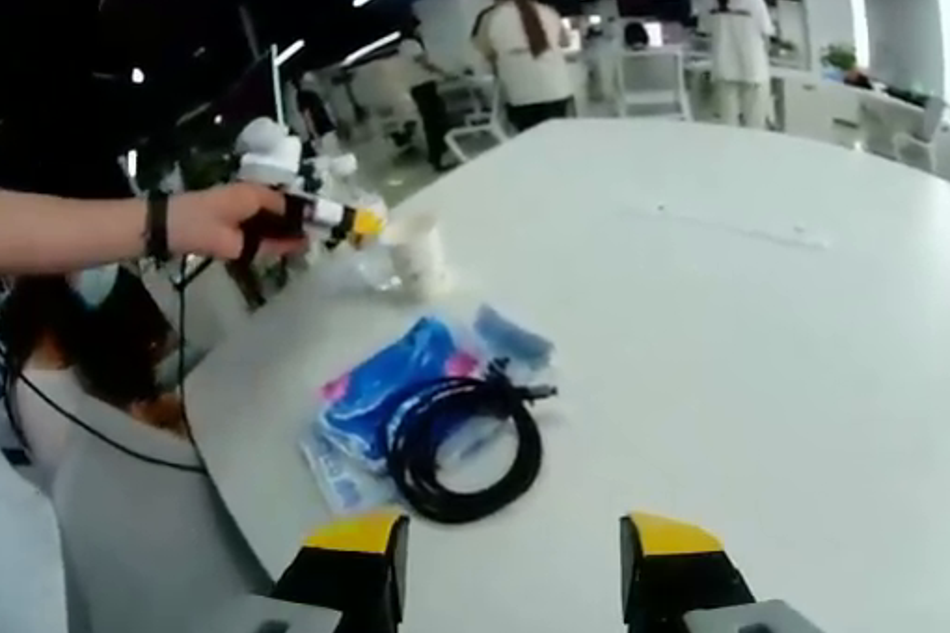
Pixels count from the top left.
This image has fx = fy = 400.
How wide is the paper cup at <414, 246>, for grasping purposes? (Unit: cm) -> 5.6cm.
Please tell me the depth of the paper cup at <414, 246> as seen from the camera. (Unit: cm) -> 39.4cm.
